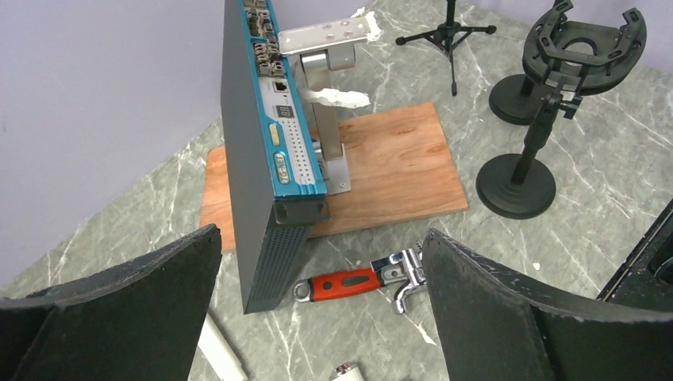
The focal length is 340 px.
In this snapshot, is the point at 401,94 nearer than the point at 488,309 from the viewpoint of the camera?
No

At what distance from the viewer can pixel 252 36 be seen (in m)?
0.372

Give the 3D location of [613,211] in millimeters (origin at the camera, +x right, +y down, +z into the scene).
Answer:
(390, 26, 474)

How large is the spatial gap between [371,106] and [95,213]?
582mm

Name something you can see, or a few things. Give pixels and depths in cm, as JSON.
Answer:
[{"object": "metal bracket", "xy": [325, 63], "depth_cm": 38.5}]

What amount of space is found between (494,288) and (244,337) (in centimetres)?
47.9

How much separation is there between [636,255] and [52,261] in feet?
3.083

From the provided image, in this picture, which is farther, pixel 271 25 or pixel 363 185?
pixel 363 185

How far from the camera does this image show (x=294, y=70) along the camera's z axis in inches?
16.11

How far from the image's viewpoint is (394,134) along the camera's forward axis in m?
0.601

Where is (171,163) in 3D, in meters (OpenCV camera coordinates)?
(-0.335, -0.059, 0.694)

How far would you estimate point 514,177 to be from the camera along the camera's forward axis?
49.7 cm

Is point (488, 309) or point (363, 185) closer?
point (488, 309)

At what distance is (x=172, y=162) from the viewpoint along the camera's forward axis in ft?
2.286

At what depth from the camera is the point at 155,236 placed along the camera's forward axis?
0.614m

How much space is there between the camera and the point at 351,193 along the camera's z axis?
22.05 inches

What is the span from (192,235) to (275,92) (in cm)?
23.6

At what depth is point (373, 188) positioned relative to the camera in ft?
1.826
